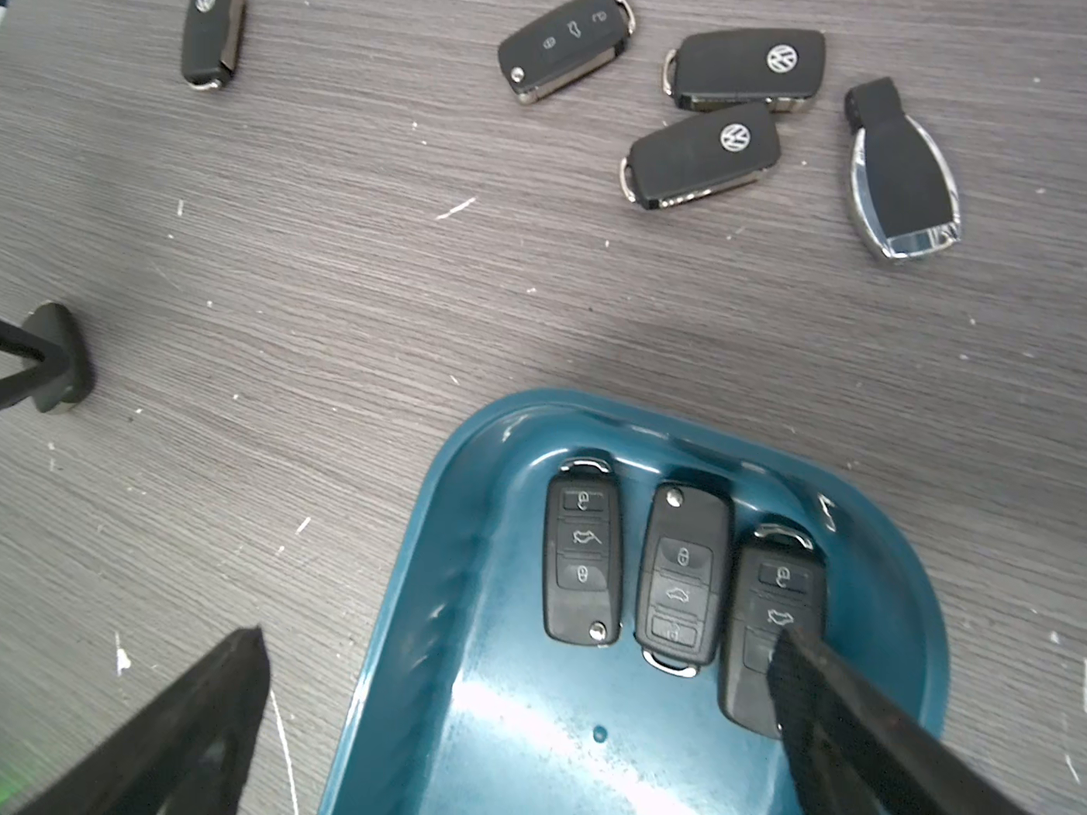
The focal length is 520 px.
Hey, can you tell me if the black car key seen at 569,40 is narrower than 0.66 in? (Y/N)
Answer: N.
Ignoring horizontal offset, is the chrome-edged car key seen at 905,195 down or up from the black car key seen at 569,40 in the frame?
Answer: Down.
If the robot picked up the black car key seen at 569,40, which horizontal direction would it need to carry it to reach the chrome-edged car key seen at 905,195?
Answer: Right.
